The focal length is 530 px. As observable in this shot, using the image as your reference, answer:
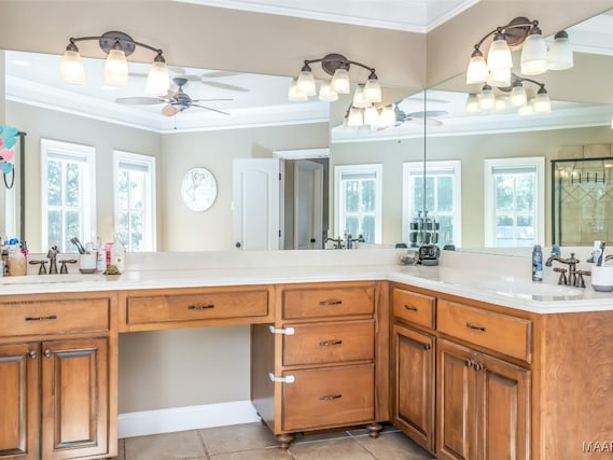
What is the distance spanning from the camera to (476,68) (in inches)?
101

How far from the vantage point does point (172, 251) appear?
2.93 m

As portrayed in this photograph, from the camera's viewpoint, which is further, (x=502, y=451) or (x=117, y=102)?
(x=117, y=102)

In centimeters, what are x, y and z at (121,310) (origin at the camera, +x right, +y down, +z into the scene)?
(-82, 36, 237)

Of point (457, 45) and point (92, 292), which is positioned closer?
point (92, 292)

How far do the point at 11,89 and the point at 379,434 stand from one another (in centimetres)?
259

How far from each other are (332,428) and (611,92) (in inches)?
80.3

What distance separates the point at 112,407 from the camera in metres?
2.36

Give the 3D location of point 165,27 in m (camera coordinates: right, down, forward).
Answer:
(-0.75, -1.08, 2.84)

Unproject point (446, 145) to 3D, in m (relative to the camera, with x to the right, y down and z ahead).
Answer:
(0.84, -0.51, 3.22)

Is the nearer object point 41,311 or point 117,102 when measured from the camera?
point 41,311

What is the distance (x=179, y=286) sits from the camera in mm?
2450

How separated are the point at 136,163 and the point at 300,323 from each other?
4.07ft

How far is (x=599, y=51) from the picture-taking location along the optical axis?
2259 millimetres

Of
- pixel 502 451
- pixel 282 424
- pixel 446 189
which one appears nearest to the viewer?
pixel 502 451

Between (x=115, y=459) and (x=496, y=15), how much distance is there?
290cm

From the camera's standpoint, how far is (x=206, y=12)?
2920 millimetres

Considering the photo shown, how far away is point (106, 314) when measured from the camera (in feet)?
7.67

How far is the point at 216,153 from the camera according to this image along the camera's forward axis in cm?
303

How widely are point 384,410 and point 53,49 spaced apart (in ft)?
8.17

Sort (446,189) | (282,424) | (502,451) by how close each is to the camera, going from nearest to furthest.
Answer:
(502,451) < (282,424) < (446,189)

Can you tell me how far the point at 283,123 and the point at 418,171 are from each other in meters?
0.91

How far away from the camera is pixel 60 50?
8.79ft
